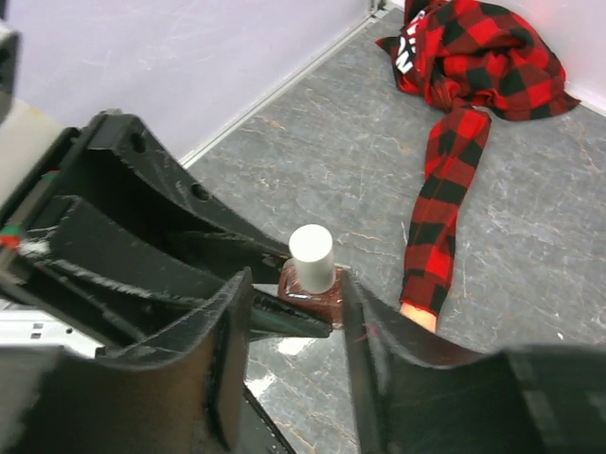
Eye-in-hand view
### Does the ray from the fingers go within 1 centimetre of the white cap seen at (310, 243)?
No.

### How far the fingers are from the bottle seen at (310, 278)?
0.7 centimetres.

